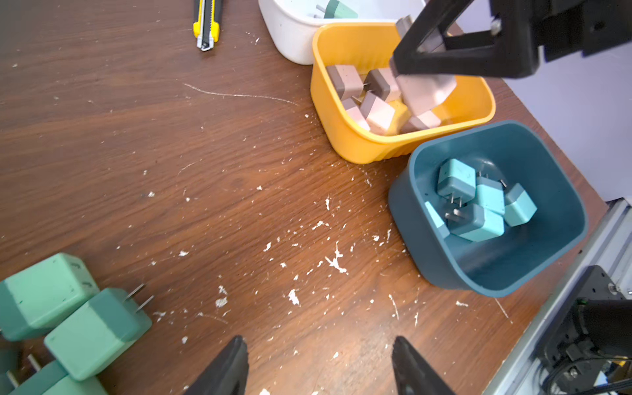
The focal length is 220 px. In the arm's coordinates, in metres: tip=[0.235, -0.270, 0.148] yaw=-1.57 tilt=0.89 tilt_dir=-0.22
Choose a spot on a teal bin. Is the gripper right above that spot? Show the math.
Teal bin: pixel (420, 246)
Going straight down, the gripper lands at: (280, 325)
Error right in the image: about 0.144 m
Error up in the image: about 0.074 m
Image right, in the arm's axes = (cos(yaw), sin(yaw)) = (cos(-1.57), sin(-1.57)) = (0.001, -1.000)
Image up, in the arm's axes = (-sin(yaw), cos(yaw)) = (1.000, 0.001)
Move = error right * image right + error up * image up = 0.144 * (0.001, -1.000) + 0.074 * (1.000, 0.001) = (0.074, -0.144) m
Target = tip + move = (0.235, -0.270) + (0.074, -0.144) = (0.309, -0.414) m
Distance to move = sqrt(0.074^2 + (-0.144)^2) = 0.162 m
Lined up (within 0.02 m)? 0.162 >= 0.02, so no
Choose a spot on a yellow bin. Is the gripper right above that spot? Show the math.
Yellow bin: pixel (346, 137)
Going straight down, the gripper lands at: (280, 325)
Error right in the image: about 0.058 m
Error up in the image: about 0.183 m
Image right, in the arm's axes = (cos(yaw), sin(yaw)) = (cos(-1.57), sin(-1.57)) = (0.001, -1.000)
Image up, in the arm's axes = (-sin(yaw), cos(yaw)) = (1.000, 0.001)
Move = error right * image right + error up * image up = 0.058 * (0.001, -1.000) + 0.183 * (1.000, 0.001) = (0.183, -0.058) m
Target = tip + move = (0.235, -0.270) + (0.183, -0.058) = (0.418, -0.328) m
Distance to move = sqrt(0.183^2 + (-0.058)^2) = 0.192 m
Lined up (within 0.02 m)? 0.192 >= 0.02, so no
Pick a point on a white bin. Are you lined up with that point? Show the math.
White bin: pixel (291, 33)
Going straight down, the gripper lands at: (280, 325)
Error right in the image: about -0.012 m (measured in the arm's xy plane; from this camera angle, the point appears right of the landing spot)
Error up in the image: about 0.316 m
Image right, in the arm's axes = (cos(yaw), sin(yaw)) = (cos(-1.57), sin(-1.57)) = (0.001, -1.000)
Image up, in the arm's axes = (-sin(yaw), cos(yaw)) = (1.000, 0.001)
Move = error right * image right + error up * image up = -0.012 * (0.001, -1.000) + 0.316 * (1.000, 0.001) = (0.316, 0.012) m
Target = tip + move = (0.235, -0.270) + (0.316, 0.012) = (0.551, -0.258) m
Distance to move = sqrt(0.316^2 + 0.012^2) = 0.316 m
Lined up (within 0.02 m)? 0.316 >= 0.02, so no
